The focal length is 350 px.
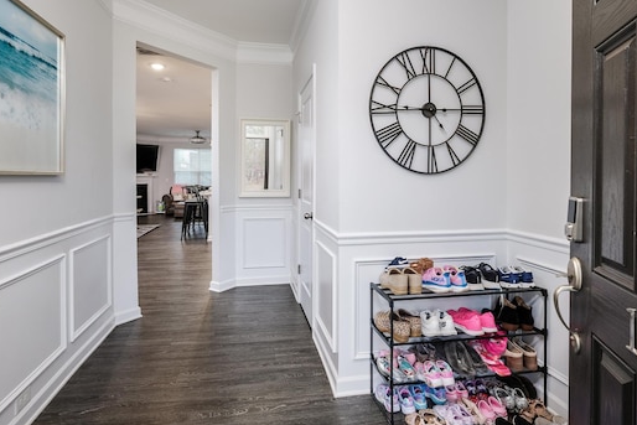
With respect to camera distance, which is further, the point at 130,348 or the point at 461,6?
the point at 130,348

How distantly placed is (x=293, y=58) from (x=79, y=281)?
2942mm

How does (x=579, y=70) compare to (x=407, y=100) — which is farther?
(x=407, y=100)

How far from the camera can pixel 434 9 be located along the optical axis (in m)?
1.99

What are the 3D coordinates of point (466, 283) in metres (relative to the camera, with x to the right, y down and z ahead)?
(0.78, 0.37, 1.86)

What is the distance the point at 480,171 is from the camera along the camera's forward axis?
2.10 m

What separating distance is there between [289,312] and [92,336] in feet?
5.03

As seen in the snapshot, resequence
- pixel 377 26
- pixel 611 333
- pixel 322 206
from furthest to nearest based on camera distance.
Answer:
1. pixel 322 206
2. pixel 377 26
3. pixel 611 333

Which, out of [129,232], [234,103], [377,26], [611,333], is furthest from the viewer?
[234,103]

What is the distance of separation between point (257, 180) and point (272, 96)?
960mm

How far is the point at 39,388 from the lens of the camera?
1.81 metres

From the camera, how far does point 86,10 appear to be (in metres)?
2.27

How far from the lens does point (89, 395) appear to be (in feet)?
6.38

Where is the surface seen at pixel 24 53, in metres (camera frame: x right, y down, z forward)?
(-1.43, -0.77, 1.63)

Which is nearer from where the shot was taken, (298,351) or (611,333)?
(611,333)

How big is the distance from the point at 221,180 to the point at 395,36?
2.38 m

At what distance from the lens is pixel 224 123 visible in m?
3.69

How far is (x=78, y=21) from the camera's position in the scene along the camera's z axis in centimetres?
218

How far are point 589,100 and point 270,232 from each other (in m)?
3.41

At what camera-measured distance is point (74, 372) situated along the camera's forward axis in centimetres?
217

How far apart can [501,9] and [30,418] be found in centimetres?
339

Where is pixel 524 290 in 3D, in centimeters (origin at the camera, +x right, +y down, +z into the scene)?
(106, 40, 184)

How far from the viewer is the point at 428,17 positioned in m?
1.98
